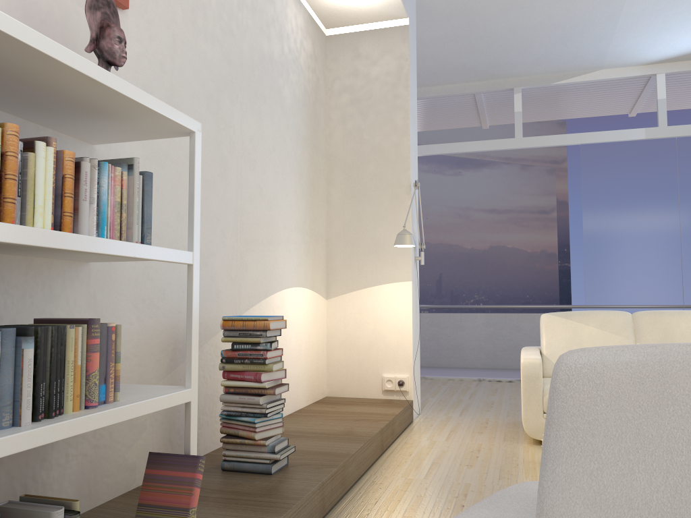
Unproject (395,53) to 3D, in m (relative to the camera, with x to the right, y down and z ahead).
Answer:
(0.41, -1.68, 4.89)

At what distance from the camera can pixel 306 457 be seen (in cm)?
293

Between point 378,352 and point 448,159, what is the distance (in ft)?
28.0

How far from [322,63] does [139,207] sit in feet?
11.3

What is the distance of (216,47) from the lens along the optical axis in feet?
10.5

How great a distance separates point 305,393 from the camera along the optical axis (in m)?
4.38

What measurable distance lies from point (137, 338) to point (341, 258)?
2564 mm

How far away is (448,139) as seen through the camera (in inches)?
516

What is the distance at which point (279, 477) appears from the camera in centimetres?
259

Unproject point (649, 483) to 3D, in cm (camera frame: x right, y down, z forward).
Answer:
(40, 29, 78)

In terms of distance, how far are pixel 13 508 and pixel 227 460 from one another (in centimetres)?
123

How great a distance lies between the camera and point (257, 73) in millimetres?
3705

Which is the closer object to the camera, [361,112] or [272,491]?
[272,491]

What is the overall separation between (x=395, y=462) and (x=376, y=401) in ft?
3.74

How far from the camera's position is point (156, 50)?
2.67 meters

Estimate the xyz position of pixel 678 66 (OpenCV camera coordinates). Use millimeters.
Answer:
(3694, -2137, 6638)

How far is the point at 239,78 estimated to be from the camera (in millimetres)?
3468

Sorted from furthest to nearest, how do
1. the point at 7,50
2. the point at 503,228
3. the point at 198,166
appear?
1. the point at 503,228
2. the point at 198,166
3. the point at 7,50

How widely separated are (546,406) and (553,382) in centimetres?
315

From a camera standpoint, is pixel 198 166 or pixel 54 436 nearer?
pixel 54 436

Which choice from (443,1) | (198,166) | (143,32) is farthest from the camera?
(443,1)

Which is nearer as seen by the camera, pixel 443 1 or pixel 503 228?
pixel 443 1

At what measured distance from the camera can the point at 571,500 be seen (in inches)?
32.7
